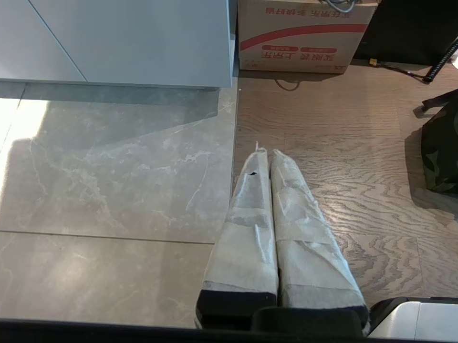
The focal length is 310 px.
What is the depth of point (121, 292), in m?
0.663
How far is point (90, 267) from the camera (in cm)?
68.3
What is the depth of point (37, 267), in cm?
68.6
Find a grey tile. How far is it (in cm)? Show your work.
Location: (114, 169)
Opposite edges: (2, 152), (231, 166)
Size in pixels = sqrt((231 - 2)^2 + (166 - 152)^2) = 229 px
Actual size: about 60.3 cm
Distance from the camera = focal length * actual size / size in pixels = 310 * 60.3 / 229 = 81.6 cm
